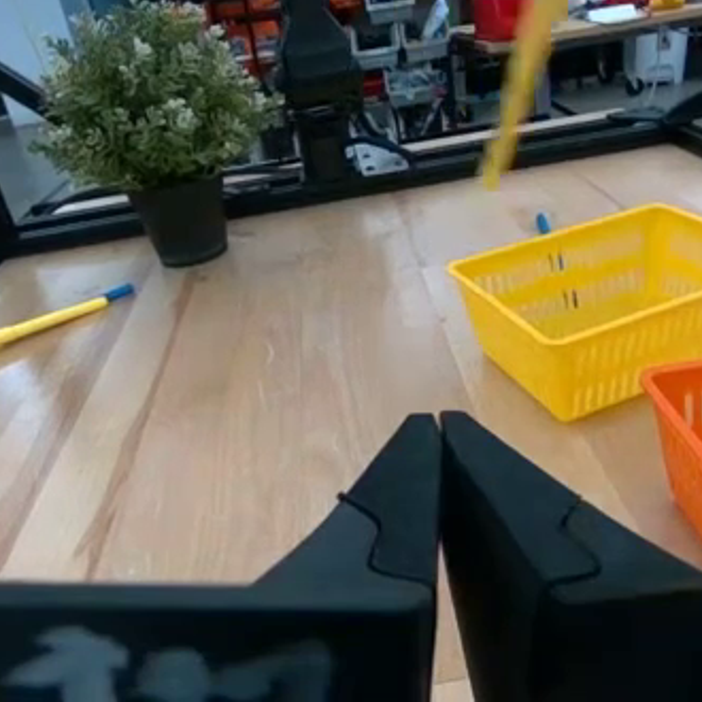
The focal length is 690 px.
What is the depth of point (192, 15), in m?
0.554
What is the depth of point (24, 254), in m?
0.730
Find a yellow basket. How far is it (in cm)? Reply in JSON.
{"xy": [641, 290], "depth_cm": 43.5}
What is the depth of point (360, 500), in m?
0.073
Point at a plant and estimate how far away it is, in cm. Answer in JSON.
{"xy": [158, 107], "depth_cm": 52.5}
